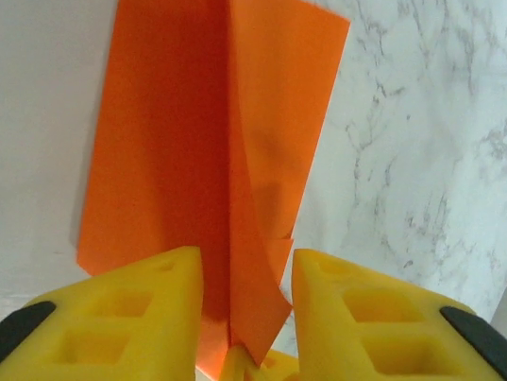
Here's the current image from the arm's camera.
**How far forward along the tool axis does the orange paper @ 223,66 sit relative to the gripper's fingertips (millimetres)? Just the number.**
53

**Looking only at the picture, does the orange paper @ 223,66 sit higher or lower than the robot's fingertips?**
higher

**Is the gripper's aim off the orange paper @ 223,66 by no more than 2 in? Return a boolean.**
true

